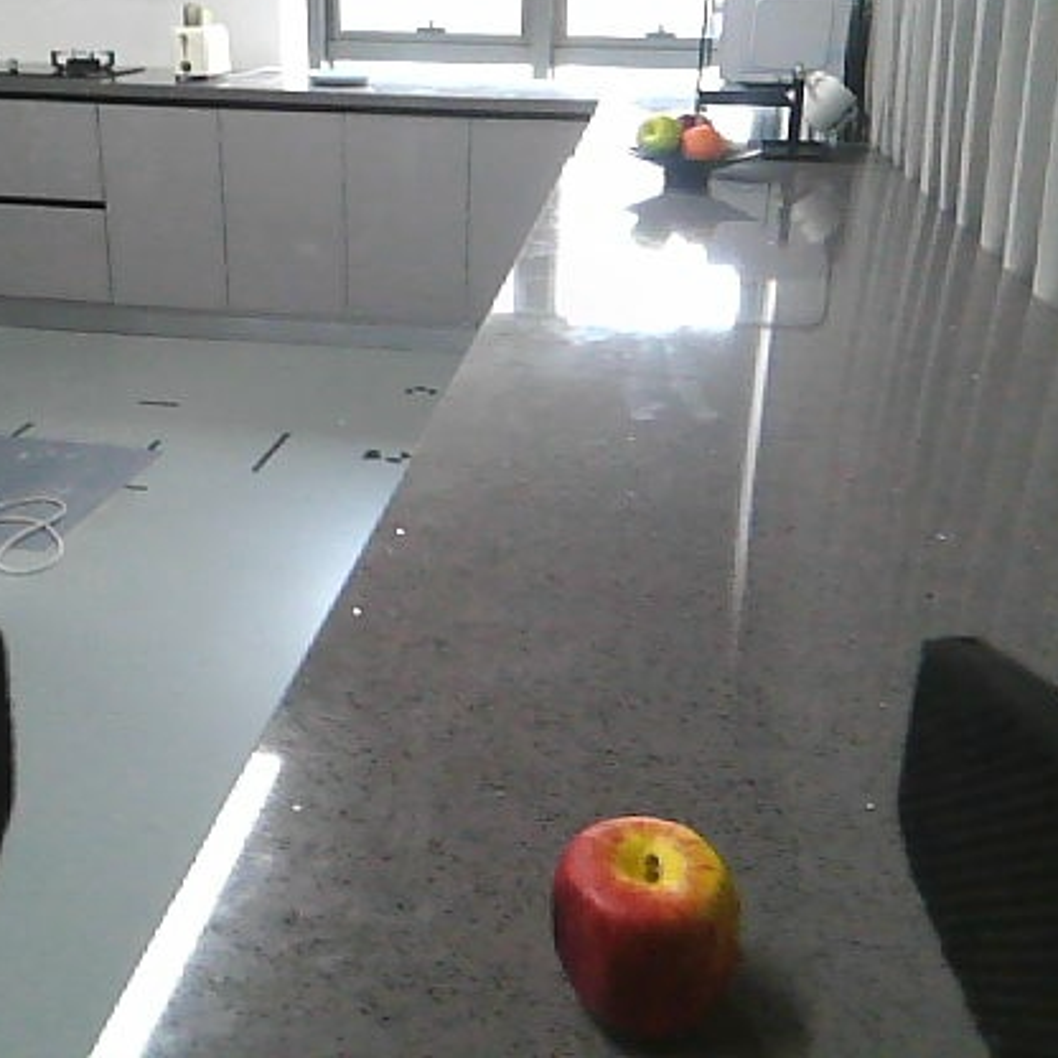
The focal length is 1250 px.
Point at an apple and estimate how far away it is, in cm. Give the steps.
Location: (644, 899)
Endpoints: (553, 928), (738, 928)
Span in pixels = 738 - 553 = 185 px
Actual span ≈ 6.8 cm
Depth = focal length × actual span / span in pixels = 1250 × 6.8 / 185 = 45.9 cm
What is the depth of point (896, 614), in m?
0.787
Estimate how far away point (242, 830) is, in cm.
58.2
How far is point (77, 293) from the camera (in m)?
4.297
